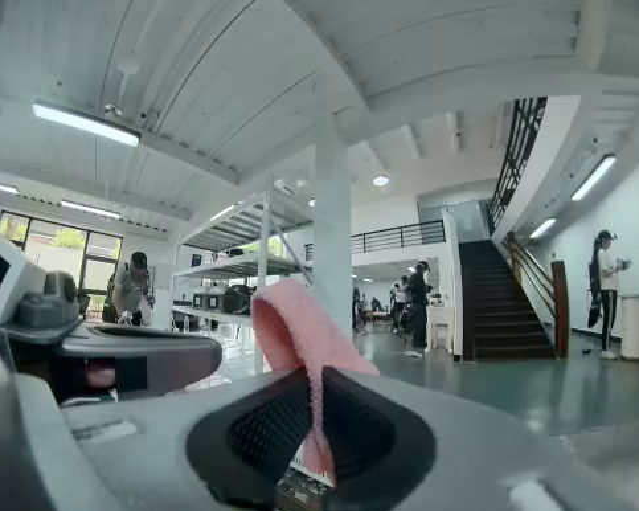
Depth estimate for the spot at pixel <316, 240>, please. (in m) Maybe 1.55m.
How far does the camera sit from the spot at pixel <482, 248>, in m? That's 4.56m.
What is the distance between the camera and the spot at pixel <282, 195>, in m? It's about 1.40m away.
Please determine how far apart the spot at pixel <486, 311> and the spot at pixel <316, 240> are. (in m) I'd say 3.35m.
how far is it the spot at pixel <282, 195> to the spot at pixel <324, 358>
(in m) It comes to 1.42m.
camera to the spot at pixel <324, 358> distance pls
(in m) About 0.10m from the camera.
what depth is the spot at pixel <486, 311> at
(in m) 2.79m.
